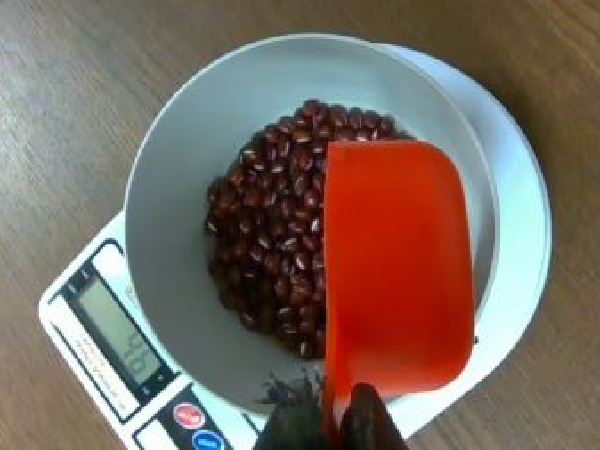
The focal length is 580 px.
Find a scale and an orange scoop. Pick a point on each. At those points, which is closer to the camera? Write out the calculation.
Scale: at (189, 434), depth ~ 25.5 cm
Orange scoop: at (399, 244), depth ~ 10.8 cm
Compare the depths: 10.8 < 25.5
Closer: orange scoop
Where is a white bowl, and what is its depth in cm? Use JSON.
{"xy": [283, 70], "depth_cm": 19.8}
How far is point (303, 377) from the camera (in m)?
0.204
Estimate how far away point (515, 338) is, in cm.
22.3
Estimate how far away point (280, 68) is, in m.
0.197
